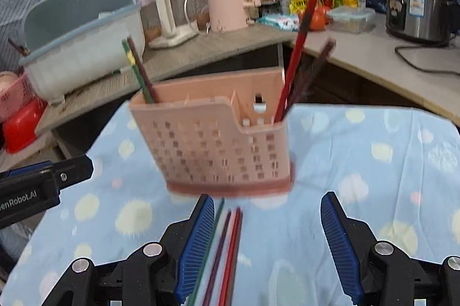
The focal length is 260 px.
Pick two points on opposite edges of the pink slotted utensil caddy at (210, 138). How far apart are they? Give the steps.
Actual size ≈ 15.6 cm
Opposite edges: (205, 76), (216, 195)
Apparent size = sqrt((216 - 205)^2 + (195 - 76)^2) = 120 px
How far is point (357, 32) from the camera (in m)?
0.777
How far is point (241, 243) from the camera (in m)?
0.275
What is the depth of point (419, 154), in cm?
33.3
